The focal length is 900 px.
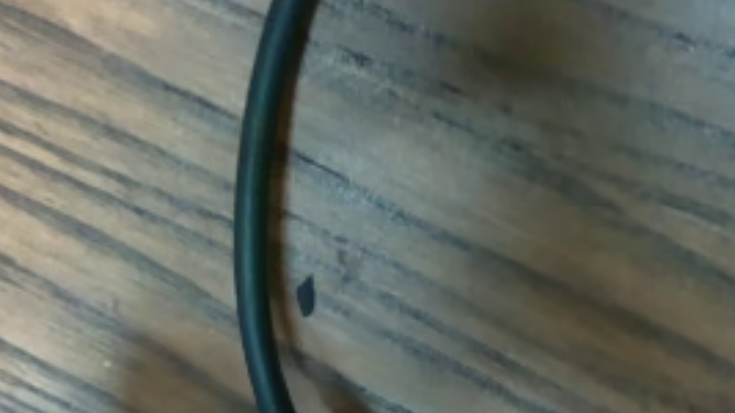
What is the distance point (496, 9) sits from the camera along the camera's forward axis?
10.2 centimetres

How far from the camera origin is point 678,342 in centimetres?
10.3

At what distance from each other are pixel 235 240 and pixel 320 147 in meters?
0.016

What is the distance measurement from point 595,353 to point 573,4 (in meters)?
0.040

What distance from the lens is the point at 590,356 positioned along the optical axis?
105 mm

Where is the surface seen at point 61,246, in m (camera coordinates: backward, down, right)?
(-0.115, 0.005, -0.039)

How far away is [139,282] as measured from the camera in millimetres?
114

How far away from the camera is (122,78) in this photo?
111 millimetres

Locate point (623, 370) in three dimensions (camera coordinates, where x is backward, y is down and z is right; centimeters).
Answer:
(-10.5, 2.0, 3.0)

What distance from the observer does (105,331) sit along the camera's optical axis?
116 millimetres

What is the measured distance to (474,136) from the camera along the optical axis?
0.104 meters

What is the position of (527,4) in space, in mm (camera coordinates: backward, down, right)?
(-101, -23, 18)

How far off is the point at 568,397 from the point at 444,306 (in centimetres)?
1.9

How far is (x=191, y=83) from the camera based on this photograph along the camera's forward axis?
109 millimetres

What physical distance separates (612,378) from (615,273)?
0.042 ft

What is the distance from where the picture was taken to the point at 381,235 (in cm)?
10.8

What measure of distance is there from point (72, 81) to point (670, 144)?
0.072 metres
